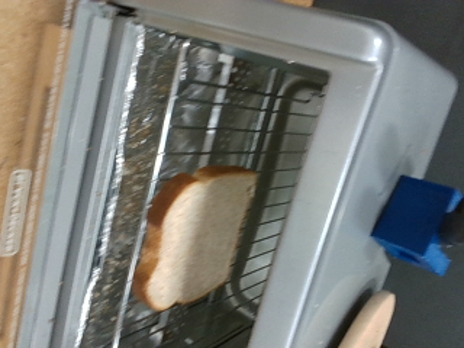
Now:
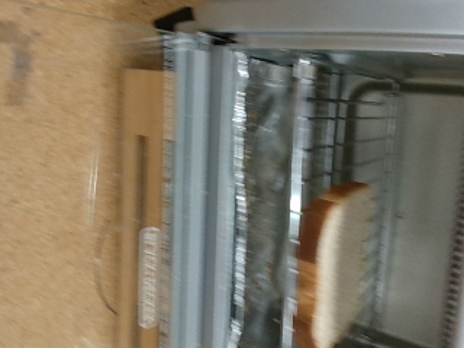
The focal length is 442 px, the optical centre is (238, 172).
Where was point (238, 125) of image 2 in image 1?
[128, 94]
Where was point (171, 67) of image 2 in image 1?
[69, 27]
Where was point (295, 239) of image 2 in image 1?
[150, 205]
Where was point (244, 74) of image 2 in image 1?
[140, 49]
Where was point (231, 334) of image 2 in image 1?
[91, 278]
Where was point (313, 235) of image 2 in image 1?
[166, 205]
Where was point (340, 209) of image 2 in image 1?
[204, 186]
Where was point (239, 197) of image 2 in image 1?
[118, 160]
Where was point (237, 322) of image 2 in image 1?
[98, 270]
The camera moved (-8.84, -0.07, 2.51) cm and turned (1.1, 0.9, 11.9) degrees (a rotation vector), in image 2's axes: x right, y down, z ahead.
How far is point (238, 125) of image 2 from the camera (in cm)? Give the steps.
Same point in image 1: (128, 94)
Lens distortion: small
With the camera's turn undone = (128, 94) rotated by (-1.1, -0.9, -11.9) degrees = (108, 127)
Shift in x = 108 - 238 = -130 px
Pixels from centre = 108 - 238 = -130 px
Depth = (focal length × move right - pixels from centre × move ahead) / shift = (442 × (-8.84) - (-130) × 2.51) / (-130) = (-3907.28 - (-326.3)) / (-130) = -3580.98 / (-130) = 27.5 cm
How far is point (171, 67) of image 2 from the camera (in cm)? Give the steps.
Same point in image 1: (69, 27)
Lens distortion: small
With the camera's turn undone = (69, 27) rotated by (-1.1, -0.9, -11.9) degrees = (36, 74)
Shift in x = 36 - 171 = -135 px
Pixels from centre = 36 - 238 = -202 px
Depth = (focal length × move right - pixels from centre × move ahead) / shift = (442 × (-8.84) - (-202) × 2.51) / (-135) = (-3907.28 - (-507.02)) / (-135) = -3400.26 / (-135) = 25.2 cm
